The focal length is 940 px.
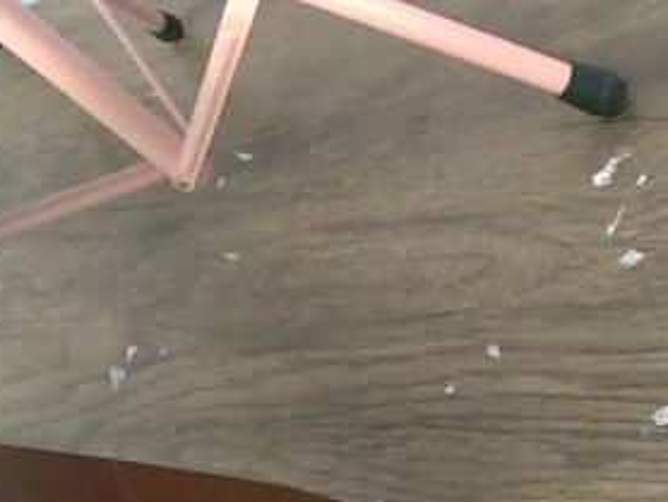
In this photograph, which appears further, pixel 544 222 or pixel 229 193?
pixel 229 193

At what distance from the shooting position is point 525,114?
42.1 centimetres

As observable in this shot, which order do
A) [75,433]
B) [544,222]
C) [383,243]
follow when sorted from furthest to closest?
[75,433] > [383,243] > [544,222]

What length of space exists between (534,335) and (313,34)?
0.280 m

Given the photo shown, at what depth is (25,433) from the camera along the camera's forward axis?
1.730 feet

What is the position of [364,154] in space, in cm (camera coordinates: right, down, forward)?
(1.6, -4.8, 47.6)

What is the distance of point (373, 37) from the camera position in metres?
0.527

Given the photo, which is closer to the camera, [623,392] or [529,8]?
[623,392]

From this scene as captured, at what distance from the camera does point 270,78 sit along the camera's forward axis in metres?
0.569

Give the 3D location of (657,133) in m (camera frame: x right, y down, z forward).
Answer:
(0.131, -0.048, 0.368)

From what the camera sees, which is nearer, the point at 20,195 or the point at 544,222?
the point at 544,222

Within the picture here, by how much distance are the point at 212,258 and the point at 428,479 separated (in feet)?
0.669

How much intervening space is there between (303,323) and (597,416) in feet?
0.524

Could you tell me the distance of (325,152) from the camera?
496 mm

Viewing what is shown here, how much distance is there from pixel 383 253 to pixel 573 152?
0.098m

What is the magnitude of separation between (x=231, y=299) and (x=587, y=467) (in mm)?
222

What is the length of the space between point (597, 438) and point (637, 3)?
208 mm

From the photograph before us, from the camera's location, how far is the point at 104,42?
2.431 ft

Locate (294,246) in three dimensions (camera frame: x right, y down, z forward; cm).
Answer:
(-1.9, -0.2, 47.2)

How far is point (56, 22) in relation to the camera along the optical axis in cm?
82.4

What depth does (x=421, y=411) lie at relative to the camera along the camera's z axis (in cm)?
36.8

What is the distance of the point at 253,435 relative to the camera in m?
0.419

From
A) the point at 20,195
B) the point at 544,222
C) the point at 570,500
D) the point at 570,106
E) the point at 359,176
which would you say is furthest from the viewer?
the point at 20,195
